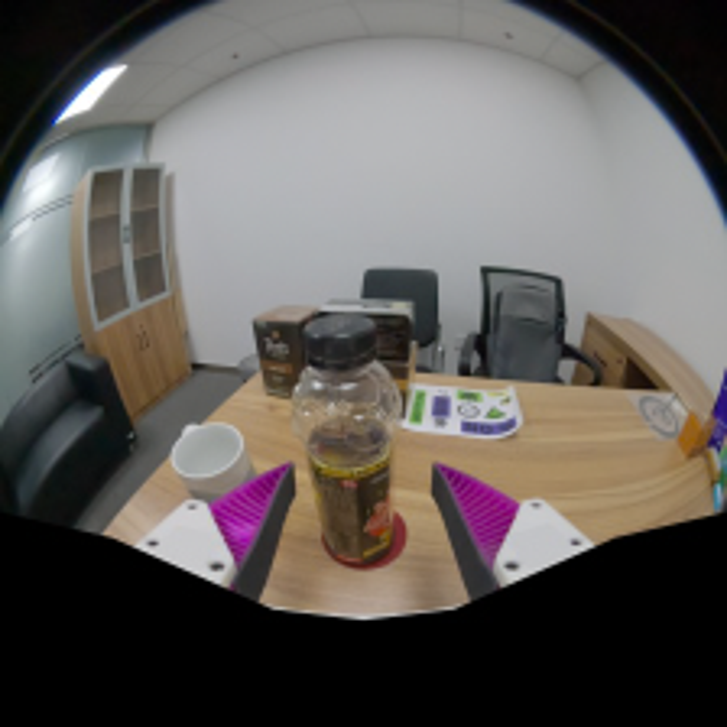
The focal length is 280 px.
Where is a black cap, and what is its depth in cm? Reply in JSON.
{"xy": [342, 342], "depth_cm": 13.4}
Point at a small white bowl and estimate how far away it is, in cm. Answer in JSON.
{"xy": [209, 452], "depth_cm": 29.7}
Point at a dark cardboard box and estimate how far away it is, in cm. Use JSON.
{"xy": [280, 355], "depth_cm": 46.9}
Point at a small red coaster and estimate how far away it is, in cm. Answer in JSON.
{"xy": [394, 546], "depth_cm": 24.6}
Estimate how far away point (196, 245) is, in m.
1.745
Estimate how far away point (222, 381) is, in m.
2.055
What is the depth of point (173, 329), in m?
1.907
